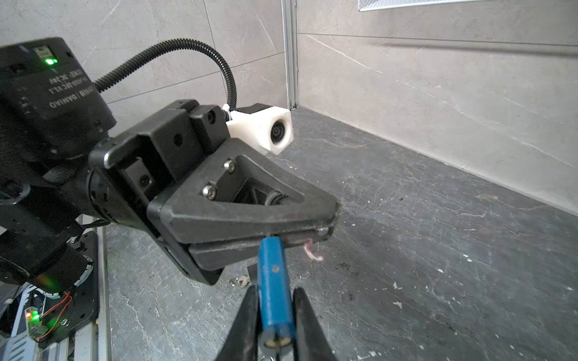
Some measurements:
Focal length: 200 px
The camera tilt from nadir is 49°.
